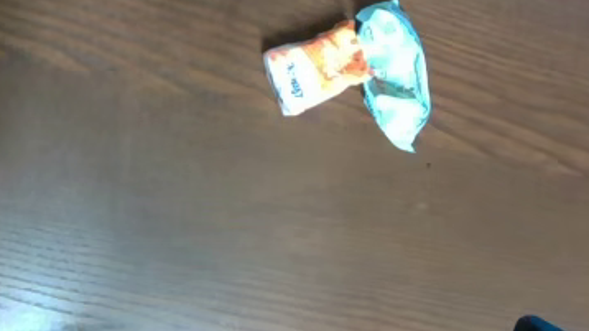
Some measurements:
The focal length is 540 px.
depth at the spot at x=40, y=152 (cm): 37.7
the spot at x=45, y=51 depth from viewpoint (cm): 37.5
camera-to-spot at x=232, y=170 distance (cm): 42.1
